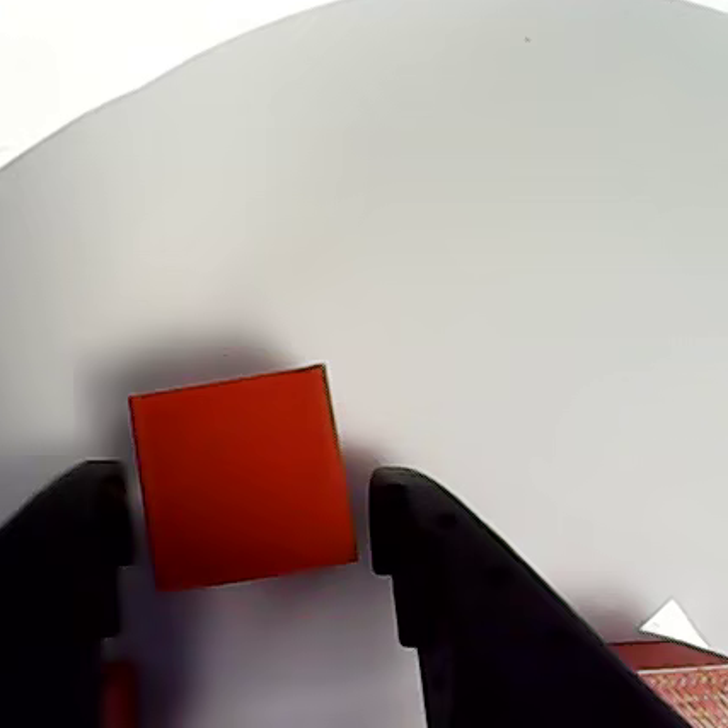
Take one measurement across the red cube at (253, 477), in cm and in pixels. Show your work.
Real span ≈ 2.1 cm
Opposite edges: (144, 496), (341, 463)
Span in the image = sqrt((341 - 144)^2 + (496 - 463)^2) = 200 px
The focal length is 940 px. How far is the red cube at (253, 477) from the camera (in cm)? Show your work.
Distance = focal length * real span / span in the image = 940 * 2.1 / 200 = 9.9 cm
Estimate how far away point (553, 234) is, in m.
0.117
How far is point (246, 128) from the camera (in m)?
0.116
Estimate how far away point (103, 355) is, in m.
0.118
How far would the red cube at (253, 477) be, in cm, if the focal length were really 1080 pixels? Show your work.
Distance = focal length * real span / span in the image = 1080 * 2.1 / 200 = 11.3 cm
